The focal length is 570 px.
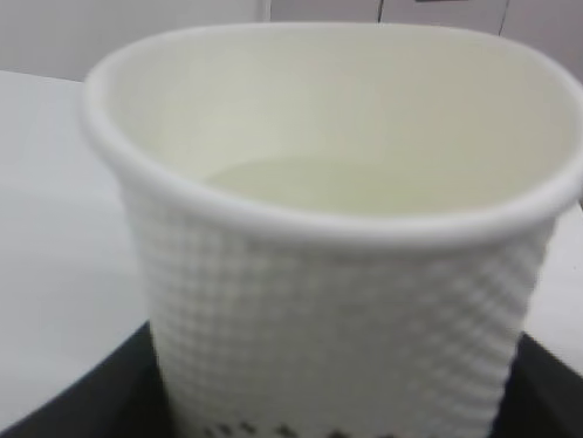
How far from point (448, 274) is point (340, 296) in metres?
0.01

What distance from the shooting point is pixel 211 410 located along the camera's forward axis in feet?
0.27

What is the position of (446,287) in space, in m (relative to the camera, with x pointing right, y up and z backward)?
(0.017, -0.007, -0.061)

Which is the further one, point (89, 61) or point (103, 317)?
point (89, 61)

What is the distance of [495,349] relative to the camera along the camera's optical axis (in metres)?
0.07

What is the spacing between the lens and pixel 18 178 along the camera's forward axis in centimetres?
44.9

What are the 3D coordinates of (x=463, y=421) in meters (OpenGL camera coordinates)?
(0.024, -0.028, -0.080)

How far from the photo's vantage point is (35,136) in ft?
1.68

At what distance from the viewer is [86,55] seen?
2.495 feet

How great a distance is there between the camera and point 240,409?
7.8 centimetres

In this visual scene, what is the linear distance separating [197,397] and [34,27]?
698mm

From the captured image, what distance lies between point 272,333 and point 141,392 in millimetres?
29

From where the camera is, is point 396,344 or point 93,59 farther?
point 93,59

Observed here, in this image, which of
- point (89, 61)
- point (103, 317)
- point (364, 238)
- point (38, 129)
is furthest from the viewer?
point (89, 61)

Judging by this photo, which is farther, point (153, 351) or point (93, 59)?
point (93, 59)

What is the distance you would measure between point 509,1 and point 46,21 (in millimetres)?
1184

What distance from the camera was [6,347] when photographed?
309 millimetres

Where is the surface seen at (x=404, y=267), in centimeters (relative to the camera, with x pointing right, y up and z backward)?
(1.1, -0.5, -5.8)

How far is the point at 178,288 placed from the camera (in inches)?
2.79

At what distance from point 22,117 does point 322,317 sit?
54.8 cm

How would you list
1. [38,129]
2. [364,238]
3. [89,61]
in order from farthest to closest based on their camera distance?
[89,61], [38,129], [364,238]

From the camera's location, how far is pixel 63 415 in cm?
7.7
